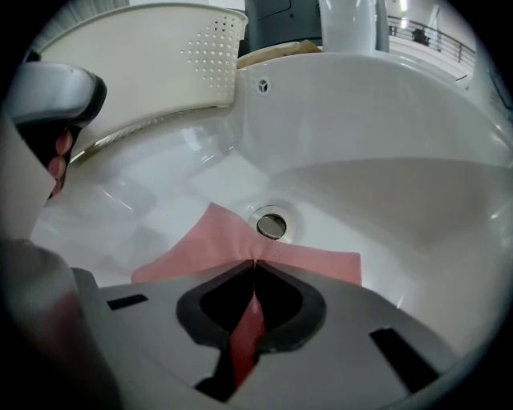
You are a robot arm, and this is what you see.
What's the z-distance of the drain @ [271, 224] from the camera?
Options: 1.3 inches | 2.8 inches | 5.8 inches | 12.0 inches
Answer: 5.8 inches
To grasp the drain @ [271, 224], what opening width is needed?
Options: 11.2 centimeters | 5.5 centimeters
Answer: 5.5 centimeters
